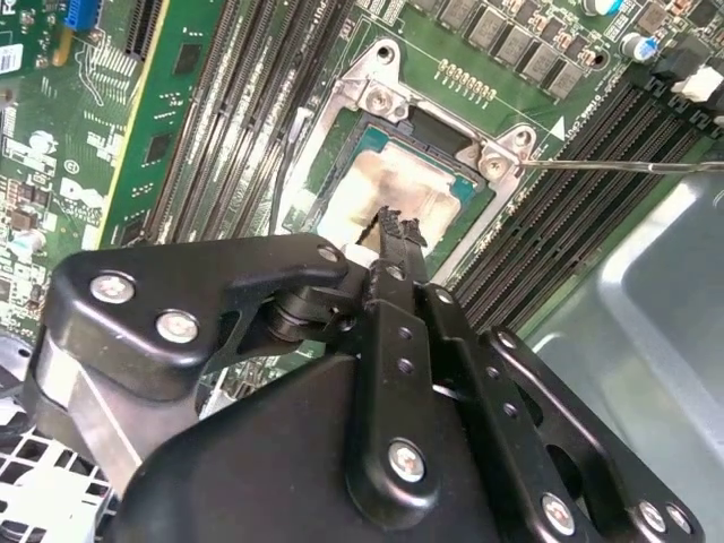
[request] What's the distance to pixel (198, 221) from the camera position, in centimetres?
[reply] Estimated at 17.3 centimetres.
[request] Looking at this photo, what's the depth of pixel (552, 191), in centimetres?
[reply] Somewhere near 16.6 centimetres.
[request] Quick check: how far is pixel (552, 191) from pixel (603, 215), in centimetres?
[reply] Around 2.5 centimetres.
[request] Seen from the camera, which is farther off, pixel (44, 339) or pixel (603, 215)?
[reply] It's pixel (603, 215).
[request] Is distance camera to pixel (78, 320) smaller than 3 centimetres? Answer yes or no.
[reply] no
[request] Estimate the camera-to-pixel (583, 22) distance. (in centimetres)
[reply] I'd estimate 13.7 centimetres.
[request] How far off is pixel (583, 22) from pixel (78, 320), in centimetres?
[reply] Straight line: 15.6 centimetres.
